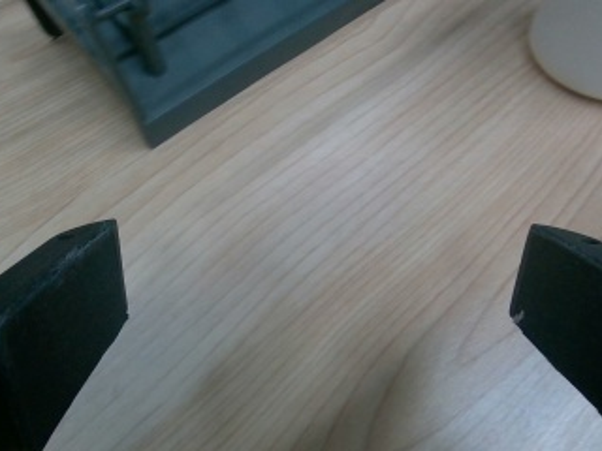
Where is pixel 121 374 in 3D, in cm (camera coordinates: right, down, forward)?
(-5.6, 4.7, 12.5)

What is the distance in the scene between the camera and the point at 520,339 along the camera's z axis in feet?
0.429

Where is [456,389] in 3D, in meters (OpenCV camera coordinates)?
(0.046, 0.049, 0.124)

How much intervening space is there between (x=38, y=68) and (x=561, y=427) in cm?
24.8

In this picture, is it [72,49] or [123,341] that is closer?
[123,341]

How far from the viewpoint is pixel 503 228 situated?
149 millimetres

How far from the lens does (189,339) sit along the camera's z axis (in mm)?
130

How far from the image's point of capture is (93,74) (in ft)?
0.604

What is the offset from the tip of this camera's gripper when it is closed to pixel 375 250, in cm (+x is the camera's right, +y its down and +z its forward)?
(2.2, 0.1, 3.1)

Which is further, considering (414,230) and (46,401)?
(414,230)

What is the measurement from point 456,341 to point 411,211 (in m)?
0.048

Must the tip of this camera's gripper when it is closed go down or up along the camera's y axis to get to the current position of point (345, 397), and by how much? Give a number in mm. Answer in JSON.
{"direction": "down", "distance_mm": 44}

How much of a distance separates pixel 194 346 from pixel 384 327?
0.201ft

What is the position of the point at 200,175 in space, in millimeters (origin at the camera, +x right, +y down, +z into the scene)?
(-40, -20, 159)

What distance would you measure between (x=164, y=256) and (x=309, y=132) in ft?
0.250

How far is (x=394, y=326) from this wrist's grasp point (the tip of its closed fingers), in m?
0.040

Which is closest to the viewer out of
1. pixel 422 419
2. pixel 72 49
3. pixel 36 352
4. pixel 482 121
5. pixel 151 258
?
pixel 36 352

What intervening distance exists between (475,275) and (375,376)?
49 millimetres

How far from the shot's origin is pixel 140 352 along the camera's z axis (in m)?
0.128

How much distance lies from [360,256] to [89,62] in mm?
156

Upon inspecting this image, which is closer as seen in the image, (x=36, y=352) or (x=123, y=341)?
(x=36, y=352)

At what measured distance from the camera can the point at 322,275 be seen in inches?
5.53

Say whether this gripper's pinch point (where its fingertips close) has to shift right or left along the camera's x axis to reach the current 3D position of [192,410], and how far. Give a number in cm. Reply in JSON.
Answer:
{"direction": "left", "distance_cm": 3.6}

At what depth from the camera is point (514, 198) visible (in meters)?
0.155

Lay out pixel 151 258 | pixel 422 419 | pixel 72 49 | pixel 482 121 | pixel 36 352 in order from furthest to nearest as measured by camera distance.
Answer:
pixel 72 49 > pixel 482 121 > pixel 151 258 > pixel 422 419 > pixel 36 352

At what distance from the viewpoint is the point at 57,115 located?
0.567 ft

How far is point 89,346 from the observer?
0.073 m
